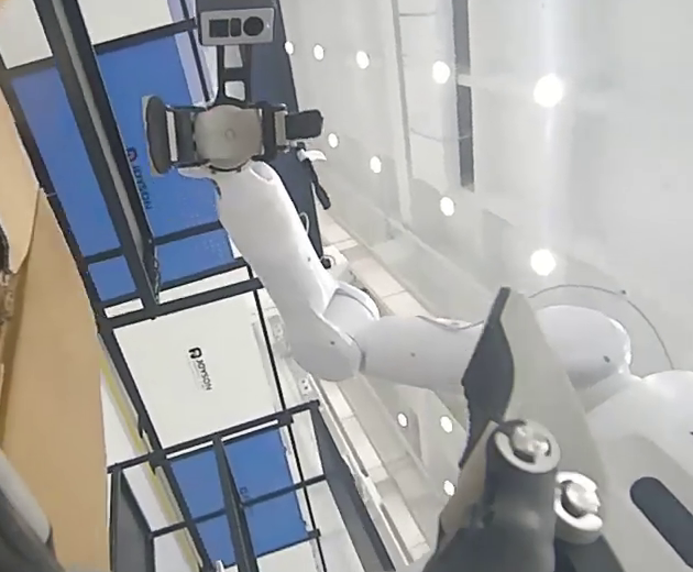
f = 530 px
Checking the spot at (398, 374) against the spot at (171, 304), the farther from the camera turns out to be the spot at (171, 304).
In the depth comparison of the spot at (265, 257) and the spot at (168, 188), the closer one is the spot at (265, 257).
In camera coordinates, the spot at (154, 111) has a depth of 14.7 inches.
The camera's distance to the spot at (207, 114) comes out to 16.5 inches.
